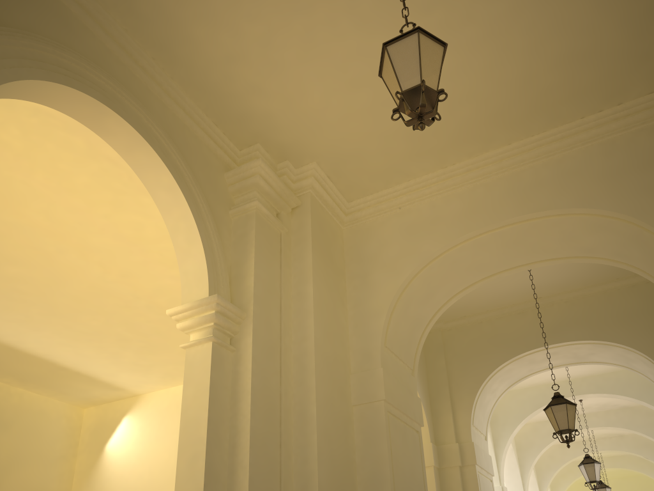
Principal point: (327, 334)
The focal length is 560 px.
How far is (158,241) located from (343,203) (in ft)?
10.3

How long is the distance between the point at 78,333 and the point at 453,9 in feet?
32.0

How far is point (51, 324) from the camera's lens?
38.0 ft

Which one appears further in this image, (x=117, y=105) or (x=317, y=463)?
(x=317, y=463)

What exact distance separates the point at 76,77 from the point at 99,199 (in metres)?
3.34

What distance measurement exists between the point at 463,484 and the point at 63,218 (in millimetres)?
8296

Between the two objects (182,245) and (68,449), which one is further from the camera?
(68,449)

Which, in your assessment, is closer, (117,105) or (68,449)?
(117,105)

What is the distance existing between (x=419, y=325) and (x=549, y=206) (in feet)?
7.98

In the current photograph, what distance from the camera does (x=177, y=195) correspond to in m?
5.98

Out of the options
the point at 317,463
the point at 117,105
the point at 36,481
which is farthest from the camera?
the point at 36,481

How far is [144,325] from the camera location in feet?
38.6

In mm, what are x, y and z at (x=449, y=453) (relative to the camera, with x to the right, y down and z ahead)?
(2370, 2287, 10781)

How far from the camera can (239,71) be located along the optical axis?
612 cm

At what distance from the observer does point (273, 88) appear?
249 inches

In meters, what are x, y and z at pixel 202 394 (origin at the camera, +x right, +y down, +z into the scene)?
(-1.24, 0.59, 5.60)

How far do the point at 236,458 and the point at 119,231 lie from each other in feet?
16.2

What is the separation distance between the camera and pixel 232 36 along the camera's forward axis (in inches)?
226

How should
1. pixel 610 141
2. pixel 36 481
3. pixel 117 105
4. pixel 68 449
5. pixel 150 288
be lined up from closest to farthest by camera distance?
pixel 117 105, pixel 610 141, pixel 150 288, pixel 36 481, pixel 68 449

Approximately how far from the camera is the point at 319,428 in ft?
20.3

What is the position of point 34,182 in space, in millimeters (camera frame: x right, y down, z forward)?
(-4044, -2106, 7741)

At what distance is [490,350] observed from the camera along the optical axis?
37.1 feet

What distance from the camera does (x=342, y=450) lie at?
660cm
